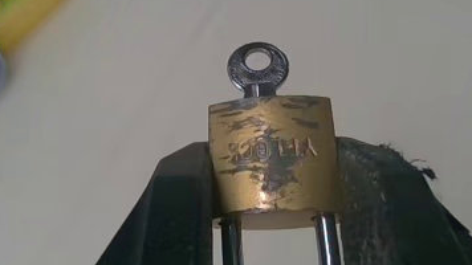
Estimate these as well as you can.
The real width of the key is roughly 12 mm.
The distance from the camera to the brass padlock comes out to 88 mm.
The straight-line distance between the key and the brass padlock is 21 mm.
In camera coordinates, the key has a depth of 102 mm.
